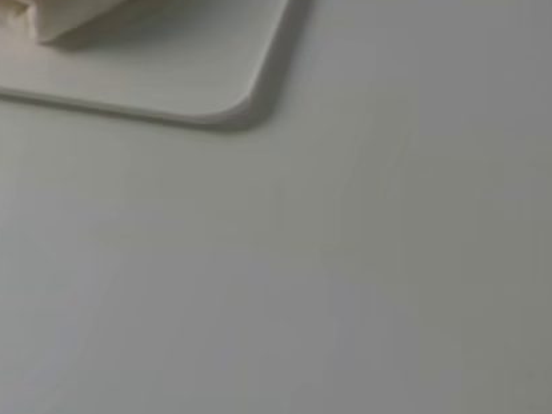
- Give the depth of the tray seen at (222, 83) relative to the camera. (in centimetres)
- 55.2 cm
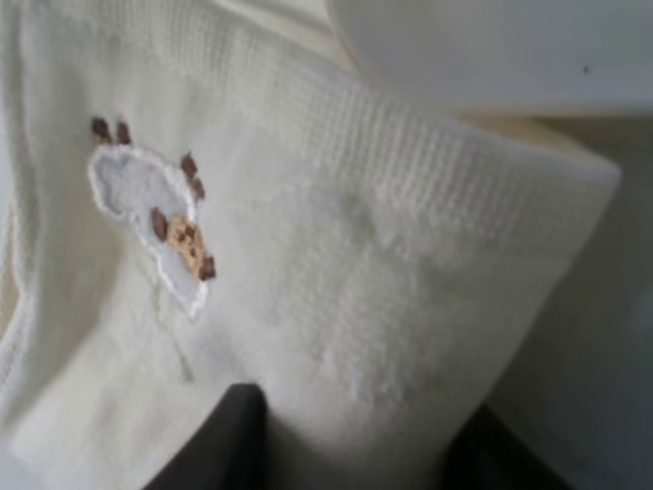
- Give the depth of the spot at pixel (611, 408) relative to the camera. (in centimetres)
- 10.4 cm
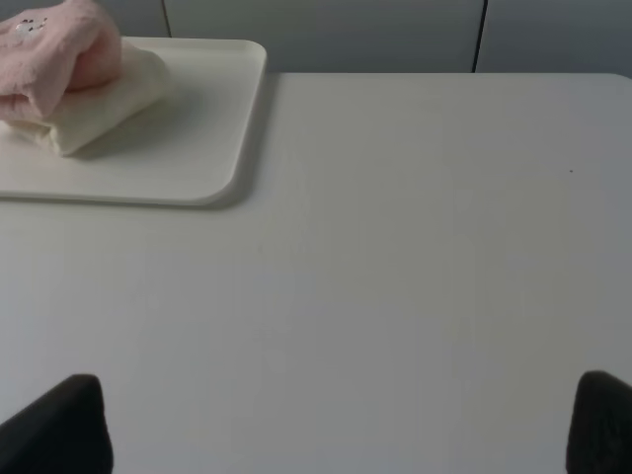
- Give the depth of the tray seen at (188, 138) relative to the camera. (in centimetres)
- 58.2 cm
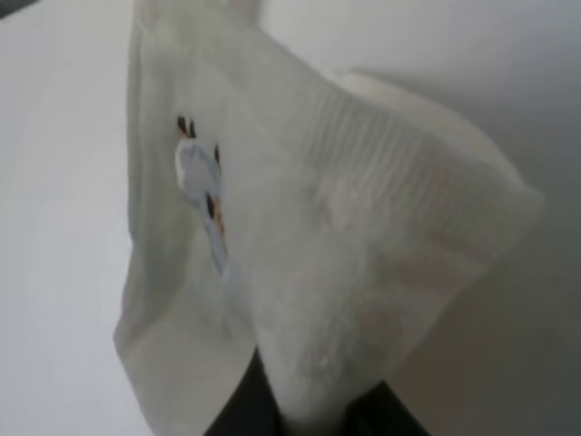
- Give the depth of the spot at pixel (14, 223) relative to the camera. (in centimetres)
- 42.6 cm
